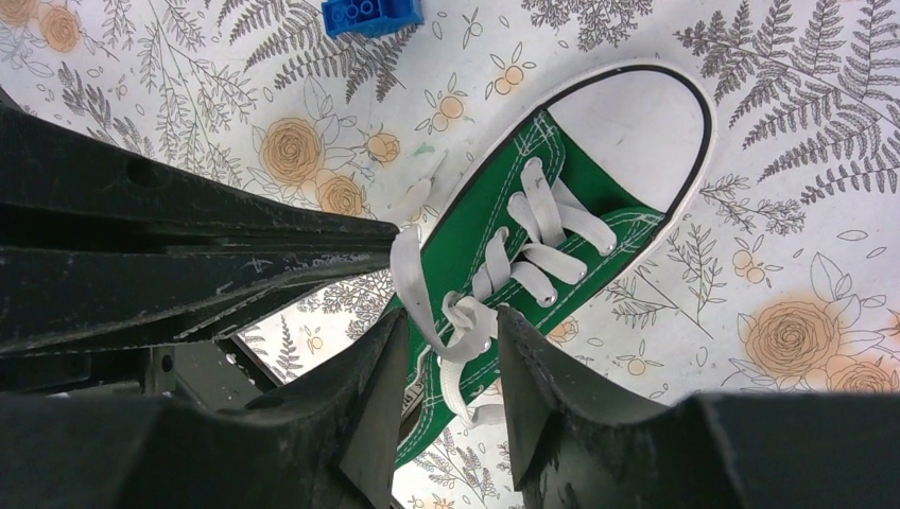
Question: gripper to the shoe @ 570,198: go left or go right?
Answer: Right.

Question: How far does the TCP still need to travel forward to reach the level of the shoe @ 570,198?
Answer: About 6.8 centimetres.

